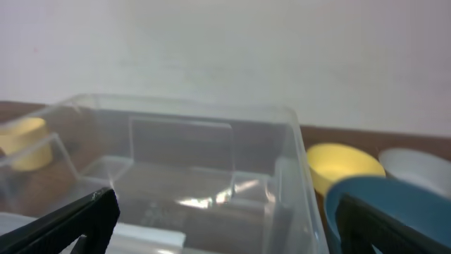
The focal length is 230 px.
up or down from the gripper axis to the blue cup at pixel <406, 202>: down
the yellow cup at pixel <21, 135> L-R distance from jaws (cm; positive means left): 29.2
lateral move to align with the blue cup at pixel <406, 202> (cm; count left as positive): -24.2
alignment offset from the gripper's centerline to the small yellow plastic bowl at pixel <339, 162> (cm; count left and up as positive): -22.0, -17.4
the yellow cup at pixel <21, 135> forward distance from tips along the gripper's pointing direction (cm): 21.7
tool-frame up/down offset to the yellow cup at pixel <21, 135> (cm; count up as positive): -7.6
